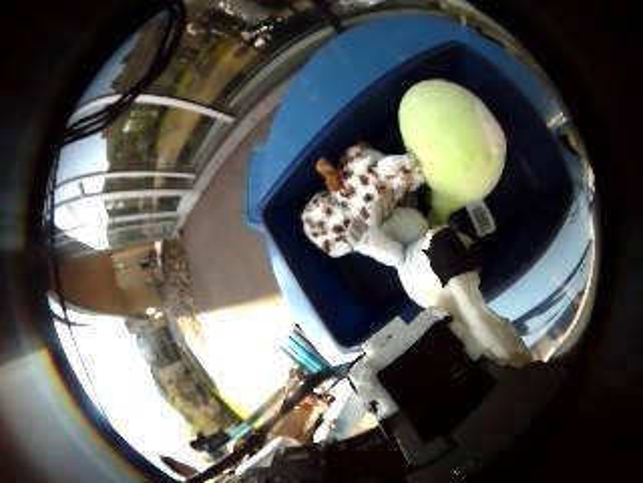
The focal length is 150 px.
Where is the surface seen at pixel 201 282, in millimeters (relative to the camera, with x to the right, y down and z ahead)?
(-2485, 941, 2620)

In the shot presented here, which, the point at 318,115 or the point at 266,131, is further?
the point at 266,131

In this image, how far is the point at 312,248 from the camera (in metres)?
0.246

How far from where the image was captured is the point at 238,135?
137.5 centimetres

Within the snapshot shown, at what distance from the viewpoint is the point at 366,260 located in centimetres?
23.2

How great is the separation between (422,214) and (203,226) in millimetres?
2885

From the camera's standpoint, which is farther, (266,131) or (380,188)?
(266,131)

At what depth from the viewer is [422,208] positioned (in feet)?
0.585

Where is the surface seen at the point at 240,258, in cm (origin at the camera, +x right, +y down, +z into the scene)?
(-96.9, 25.1, 170.1)

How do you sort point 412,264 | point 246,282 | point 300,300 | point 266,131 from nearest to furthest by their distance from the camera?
point 412,264
point 300,300
point 266,131
point 246,282

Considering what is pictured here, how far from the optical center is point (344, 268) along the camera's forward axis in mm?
249

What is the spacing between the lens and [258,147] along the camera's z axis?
761 mm

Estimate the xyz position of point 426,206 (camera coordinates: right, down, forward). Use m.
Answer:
(0.134, -0.040, 0.169)

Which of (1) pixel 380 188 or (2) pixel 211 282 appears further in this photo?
(2) pixel 211 282

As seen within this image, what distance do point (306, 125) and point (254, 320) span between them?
2.193m

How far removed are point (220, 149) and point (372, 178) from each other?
6.736 feet

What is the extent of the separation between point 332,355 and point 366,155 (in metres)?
0.403

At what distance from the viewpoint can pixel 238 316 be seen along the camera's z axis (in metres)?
2.000

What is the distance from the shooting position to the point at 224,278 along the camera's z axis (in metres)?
2.010

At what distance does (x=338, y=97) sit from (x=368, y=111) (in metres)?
0.134

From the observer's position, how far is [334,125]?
0.141 metres

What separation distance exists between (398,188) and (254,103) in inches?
64.47

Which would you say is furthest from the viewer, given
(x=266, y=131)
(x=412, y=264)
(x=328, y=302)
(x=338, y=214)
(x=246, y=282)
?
(x=246, y=282)
